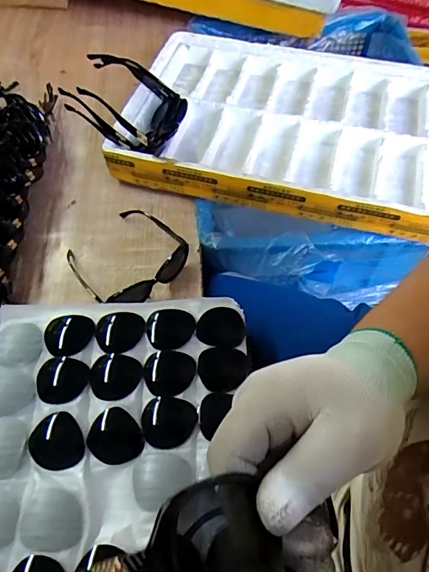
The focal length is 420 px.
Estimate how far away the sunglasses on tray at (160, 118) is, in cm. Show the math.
Opposite edges: (87, 54), (180, 124)
Physical span ~ 18.6 cm
Span in the image = sqrt((180 - 87)**2 + (124 - 54)**2) = 116 px
Distance from the camera = focal length * physical span / span in the image = 420 * 18.6 / 116 = 67.3 cm
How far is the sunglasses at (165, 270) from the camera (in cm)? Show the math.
Opposite edges: (87, 292), (173, 231)
Physical span ~ 15.1 cm
Span in the image = sqrt((173 - 87)**2 + (292 - 231)**2) = 105 px
Distance from the camera = focal length * physical span / span in the image = 420 * 15.1 / 105 = 60.4 cm
